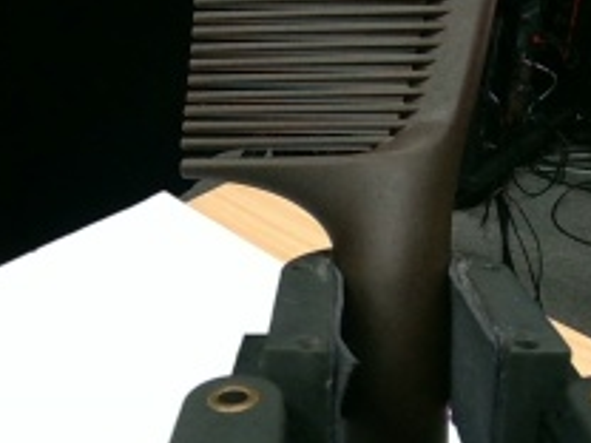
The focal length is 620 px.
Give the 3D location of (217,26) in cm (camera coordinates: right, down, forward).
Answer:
(-1.4, -3.5, 11.5)

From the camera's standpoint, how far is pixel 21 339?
408mm

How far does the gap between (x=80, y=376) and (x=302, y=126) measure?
1.051 feet

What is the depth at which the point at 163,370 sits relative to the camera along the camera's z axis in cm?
37.7

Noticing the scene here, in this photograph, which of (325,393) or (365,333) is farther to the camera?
(365,333)

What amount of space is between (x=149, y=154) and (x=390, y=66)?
81.3cm

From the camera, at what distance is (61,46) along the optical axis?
748 mm

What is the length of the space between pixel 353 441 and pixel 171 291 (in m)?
0.357

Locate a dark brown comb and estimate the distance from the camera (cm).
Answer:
(365, 97), 10.6 cm

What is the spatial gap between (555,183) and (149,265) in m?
1.521

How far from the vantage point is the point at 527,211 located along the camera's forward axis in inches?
63.81

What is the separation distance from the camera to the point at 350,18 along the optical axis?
0.107 metres

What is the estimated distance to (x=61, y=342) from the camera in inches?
15.91

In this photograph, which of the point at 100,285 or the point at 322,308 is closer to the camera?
the point at 322,308

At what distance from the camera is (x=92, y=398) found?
0.363 meters

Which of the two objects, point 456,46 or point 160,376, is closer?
point 456,46

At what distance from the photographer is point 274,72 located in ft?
0.362

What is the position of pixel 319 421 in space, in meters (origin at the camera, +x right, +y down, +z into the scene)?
(0.003, 0.025, 0.075)
